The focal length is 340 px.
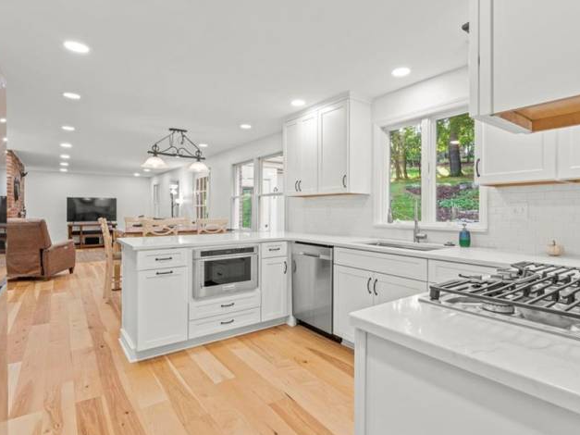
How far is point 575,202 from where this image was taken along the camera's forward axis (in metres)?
2.12

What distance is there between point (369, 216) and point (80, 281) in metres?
4.79

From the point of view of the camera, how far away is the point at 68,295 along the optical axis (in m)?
4.83

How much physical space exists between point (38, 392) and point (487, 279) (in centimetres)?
275

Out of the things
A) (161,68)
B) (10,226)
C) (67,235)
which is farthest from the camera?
(67,235)

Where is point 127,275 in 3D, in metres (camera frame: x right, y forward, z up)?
(-1.38, 3.03, -0.49)

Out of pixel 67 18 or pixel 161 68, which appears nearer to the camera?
pixel 67 18

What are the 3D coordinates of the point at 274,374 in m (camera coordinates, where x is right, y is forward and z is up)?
(-0.11, 2.47, -1.13)

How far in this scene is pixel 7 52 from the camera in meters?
2.81

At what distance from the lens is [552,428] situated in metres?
0.55

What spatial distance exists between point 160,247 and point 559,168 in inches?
112

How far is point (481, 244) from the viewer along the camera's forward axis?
8.65ft

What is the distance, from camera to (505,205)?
2.49 m

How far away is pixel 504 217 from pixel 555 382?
2.31 metres

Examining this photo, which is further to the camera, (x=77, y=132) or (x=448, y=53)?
(x=77, y=132)

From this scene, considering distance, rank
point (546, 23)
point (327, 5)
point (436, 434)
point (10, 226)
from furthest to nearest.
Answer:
point (10, 226) > point (327, 5) > point (436, 434) > point (546, 23)

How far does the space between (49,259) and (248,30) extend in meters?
5.33

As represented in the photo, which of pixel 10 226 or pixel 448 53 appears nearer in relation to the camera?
pixel 448 53

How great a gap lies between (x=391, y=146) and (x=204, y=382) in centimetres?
277

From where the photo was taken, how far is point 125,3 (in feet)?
6.93

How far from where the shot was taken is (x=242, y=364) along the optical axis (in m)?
2.64

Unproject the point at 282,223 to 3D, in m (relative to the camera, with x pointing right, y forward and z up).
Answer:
(-0.10, 5.31, -0.09)

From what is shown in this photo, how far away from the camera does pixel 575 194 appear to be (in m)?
2.12
